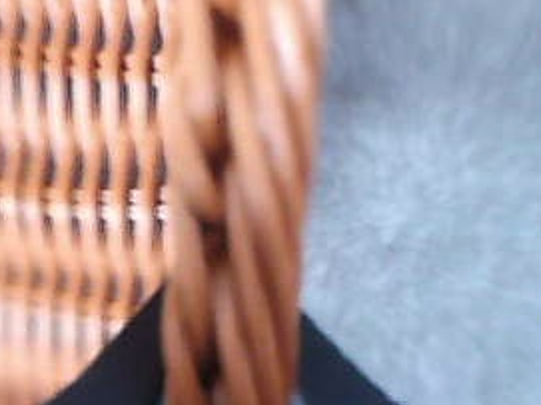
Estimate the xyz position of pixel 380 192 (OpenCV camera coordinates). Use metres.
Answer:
(0.020, -0.002, 0.168)

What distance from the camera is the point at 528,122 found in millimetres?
159

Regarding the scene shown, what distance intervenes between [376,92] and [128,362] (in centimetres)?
8.3

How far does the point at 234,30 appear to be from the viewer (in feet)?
0.290

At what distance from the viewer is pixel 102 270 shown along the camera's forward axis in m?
0.177

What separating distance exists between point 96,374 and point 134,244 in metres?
0.077

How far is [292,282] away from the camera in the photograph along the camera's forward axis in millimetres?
92

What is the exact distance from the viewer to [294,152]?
0.292 feet

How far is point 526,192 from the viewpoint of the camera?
0.161 metres

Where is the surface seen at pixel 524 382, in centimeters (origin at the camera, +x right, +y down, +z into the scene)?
(4.5, 3.2, 16.7)

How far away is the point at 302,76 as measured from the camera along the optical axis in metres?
0.087

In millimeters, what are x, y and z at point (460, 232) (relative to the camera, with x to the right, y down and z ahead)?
(34, 5, 166)

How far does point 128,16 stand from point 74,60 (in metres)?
0.014

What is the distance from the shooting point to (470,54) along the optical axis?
160 millimetres

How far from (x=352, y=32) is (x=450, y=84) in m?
0.020

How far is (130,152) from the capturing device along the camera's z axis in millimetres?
173

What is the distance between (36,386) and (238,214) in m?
0.109
